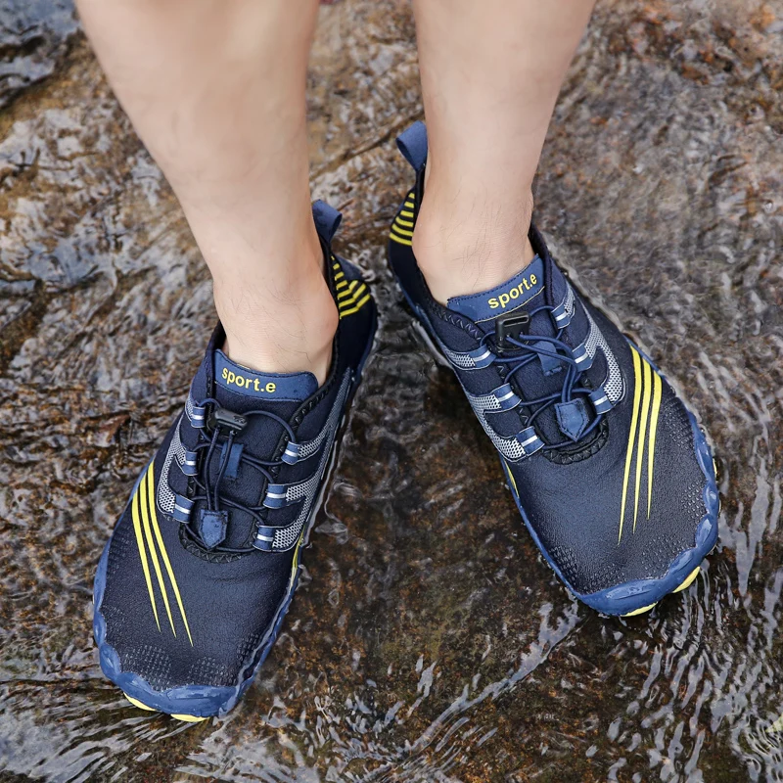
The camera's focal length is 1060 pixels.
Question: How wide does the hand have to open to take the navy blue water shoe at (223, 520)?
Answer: 92 mm

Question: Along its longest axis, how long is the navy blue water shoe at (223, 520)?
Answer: 280 mm

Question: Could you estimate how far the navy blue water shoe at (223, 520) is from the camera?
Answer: 560 mm

